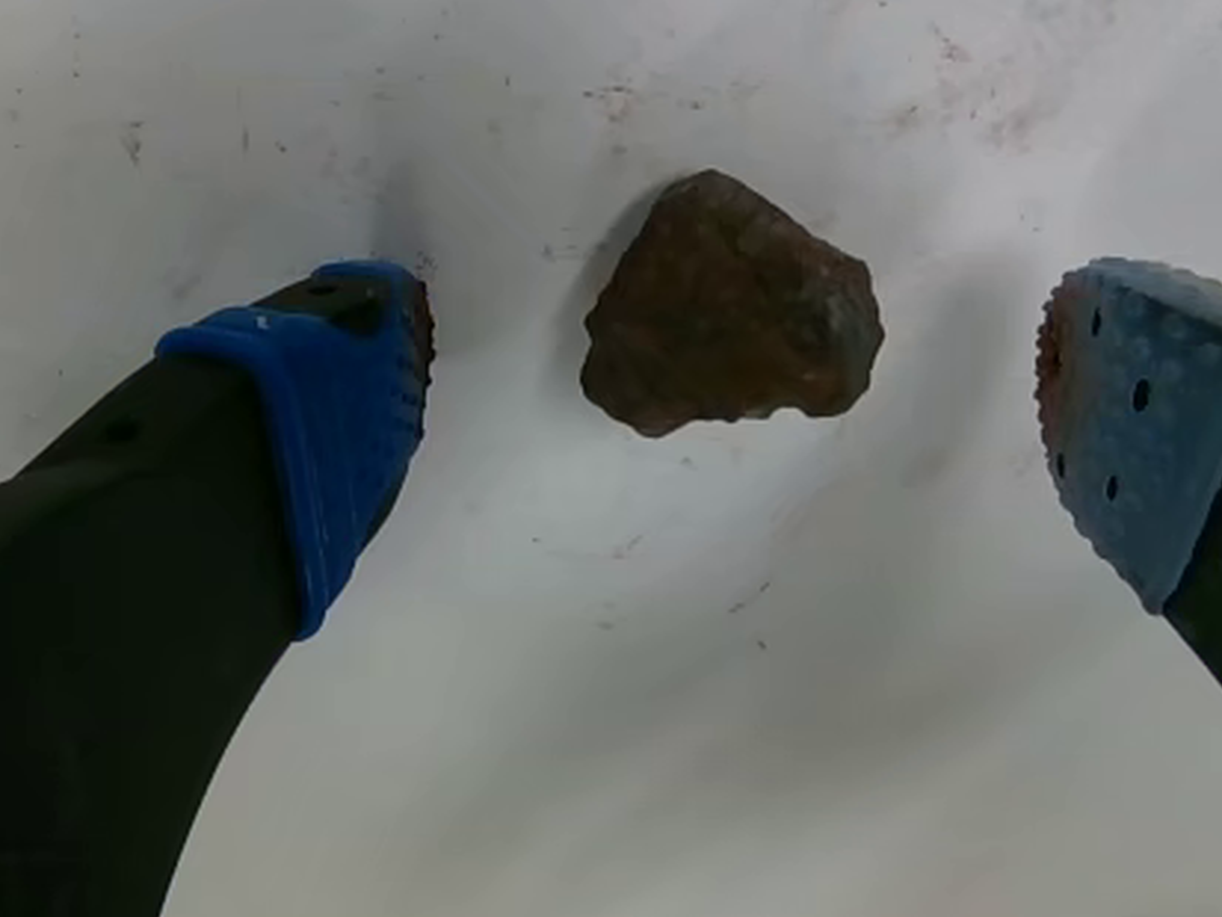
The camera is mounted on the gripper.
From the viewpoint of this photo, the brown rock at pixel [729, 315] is 10.7 centimeters away.
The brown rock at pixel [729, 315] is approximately 2.5 centimeters in width.
